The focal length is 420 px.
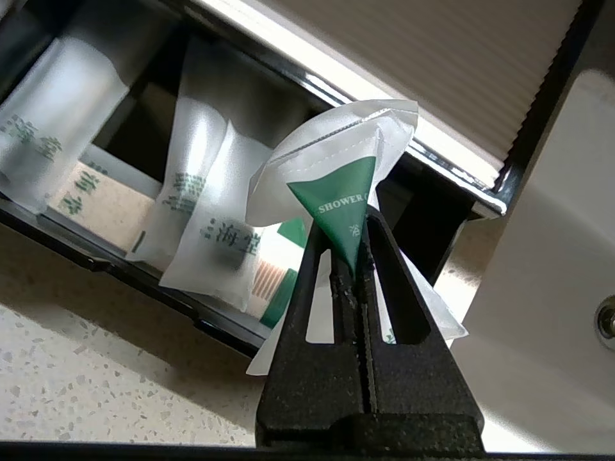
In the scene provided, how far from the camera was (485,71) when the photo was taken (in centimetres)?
17.7

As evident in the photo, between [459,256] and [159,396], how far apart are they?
0.578 ft

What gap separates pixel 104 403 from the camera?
0.649ft

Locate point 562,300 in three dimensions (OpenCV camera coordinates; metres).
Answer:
(0.246, 0.068, 0.396)

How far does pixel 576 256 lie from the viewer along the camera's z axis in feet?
1.311

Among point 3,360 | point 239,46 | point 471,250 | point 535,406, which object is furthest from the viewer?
point 535,406

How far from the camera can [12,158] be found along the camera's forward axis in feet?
0.554

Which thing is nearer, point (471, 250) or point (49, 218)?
point (49, 218)

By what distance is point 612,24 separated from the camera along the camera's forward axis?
0.920 feet

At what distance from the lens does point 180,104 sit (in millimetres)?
183

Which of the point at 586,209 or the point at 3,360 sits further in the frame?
the point at 586,209

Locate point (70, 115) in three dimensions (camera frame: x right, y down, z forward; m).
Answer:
(-0.101, -0.049, 0.178)

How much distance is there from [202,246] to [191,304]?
0.024 meters

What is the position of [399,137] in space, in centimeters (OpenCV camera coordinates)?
(2.7, -2.7, 12.0)

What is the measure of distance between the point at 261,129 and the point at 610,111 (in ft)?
0.859

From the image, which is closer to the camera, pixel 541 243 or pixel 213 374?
pixel 213 374

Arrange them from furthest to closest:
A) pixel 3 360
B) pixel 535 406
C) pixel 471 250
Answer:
pixel 535 406 → pixel 471 250 → pixel 3 360

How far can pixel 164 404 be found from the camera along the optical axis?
0.203 m

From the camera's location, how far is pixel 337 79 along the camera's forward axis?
0.156m

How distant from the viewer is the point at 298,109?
18.4cm

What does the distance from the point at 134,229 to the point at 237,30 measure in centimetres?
9.5

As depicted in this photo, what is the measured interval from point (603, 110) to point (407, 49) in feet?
0.693

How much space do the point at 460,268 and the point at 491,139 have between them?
0.087 metres
